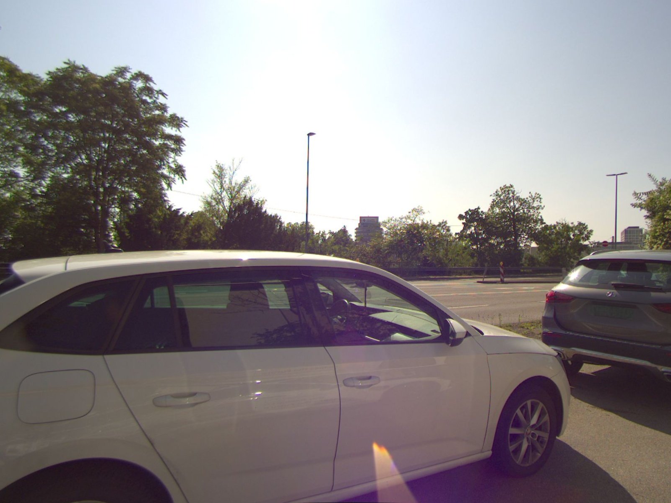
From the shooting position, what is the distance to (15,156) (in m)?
28.5

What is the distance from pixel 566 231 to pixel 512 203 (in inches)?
558

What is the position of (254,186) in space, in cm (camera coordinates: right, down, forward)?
(-673, -524, 3490)

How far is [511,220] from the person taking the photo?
49.2 m

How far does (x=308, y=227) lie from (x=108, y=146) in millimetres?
13779

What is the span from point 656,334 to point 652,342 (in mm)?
88

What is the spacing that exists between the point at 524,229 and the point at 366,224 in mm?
18703

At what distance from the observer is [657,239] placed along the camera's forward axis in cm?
1106

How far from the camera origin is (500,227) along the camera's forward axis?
1795 inches

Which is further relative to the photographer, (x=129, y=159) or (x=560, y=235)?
(x=560, y=235)

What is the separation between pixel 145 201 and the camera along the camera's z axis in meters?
27.5

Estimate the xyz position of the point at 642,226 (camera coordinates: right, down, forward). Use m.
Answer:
(9.35, -0.73, 12.24)

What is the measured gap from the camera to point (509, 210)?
49.4 m

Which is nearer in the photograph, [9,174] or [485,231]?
[9,174]

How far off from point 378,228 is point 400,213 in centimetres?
288

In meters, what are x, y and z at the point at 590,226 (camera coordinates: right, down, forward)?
(35.12, -3.25, 55.63)

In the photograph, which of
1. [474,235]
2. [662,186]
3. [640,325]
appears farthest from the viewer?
[474,235]

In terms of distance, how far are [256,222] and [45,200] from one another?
13090mm

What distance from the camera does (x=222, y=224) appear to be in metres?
31.2

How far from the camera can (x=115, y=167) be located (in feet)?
83.1

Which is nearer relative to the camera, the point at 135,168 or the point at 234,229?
the point at 135,168

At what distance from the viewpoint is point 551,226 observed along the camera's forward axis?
54.8 metres

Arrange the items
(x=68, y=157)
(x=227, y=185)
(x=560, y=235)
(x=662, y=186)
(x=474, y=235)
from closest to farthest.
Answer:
(x=662, y=186) < (x=68, y=157) < (x=227, y=185) < (x=474, y=235) < (x=560, y=235)
